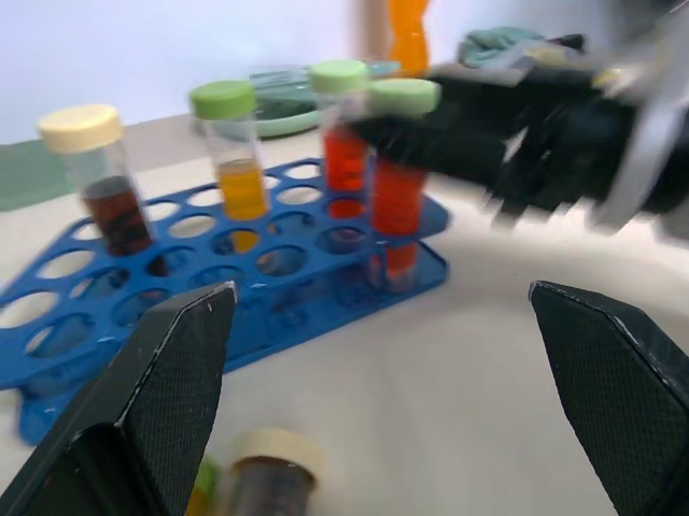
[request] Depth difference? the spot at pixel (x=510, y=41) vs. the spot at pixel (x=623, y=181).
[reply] about 568 mm
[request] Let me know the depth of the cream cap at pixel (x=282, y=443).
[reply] about 155 mm
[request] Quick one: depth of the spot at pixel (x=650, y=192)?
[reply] about 167 mm
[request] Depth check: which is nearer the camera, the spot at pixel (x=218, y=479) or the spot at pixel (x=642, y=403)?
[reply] the spot at pixel (x=642, y=403)
